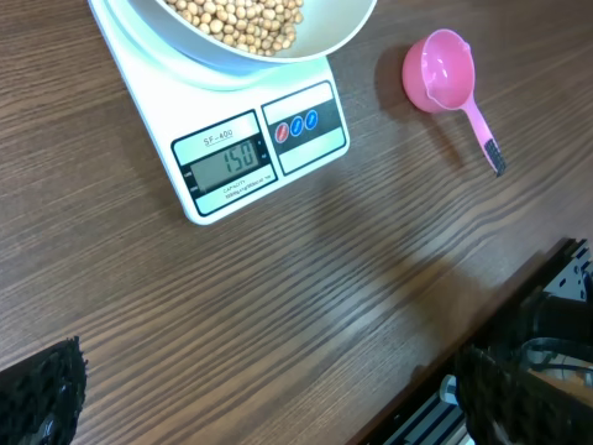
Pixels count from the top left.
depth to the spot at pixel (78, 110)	24.3 centimeters
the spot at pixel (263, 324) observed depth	31.5 centimeters
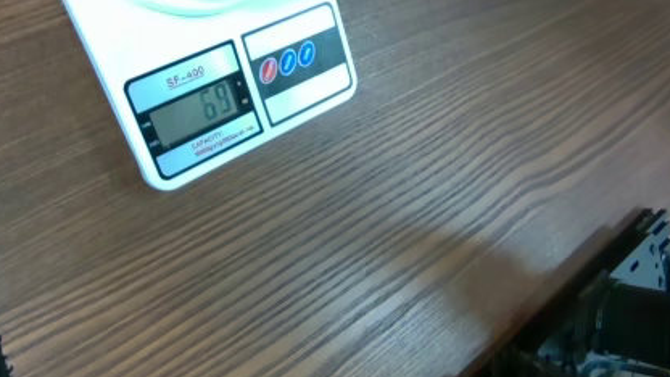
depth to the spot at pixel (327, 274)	34.9 centimeters
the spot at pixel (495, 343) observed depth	45.3 centimeters
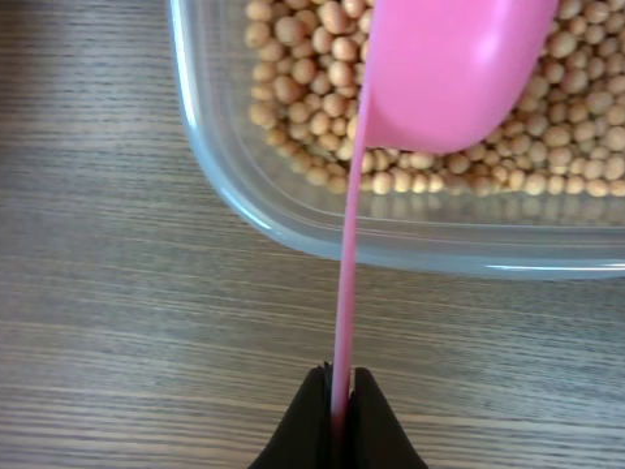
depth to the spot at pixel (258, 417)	20.9 centimeters
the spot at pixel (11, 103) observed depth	18.1 centimeters
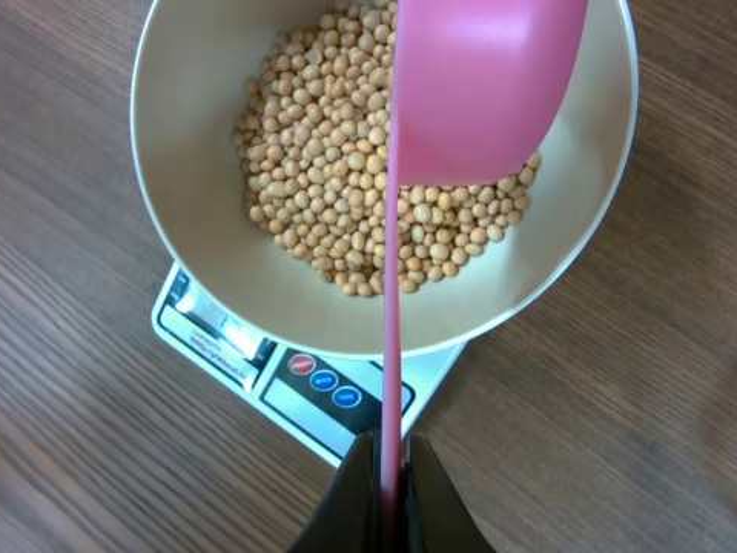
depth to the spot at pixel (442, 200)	20.3 centimeters
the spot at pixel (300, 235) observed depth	21.6 centimeters
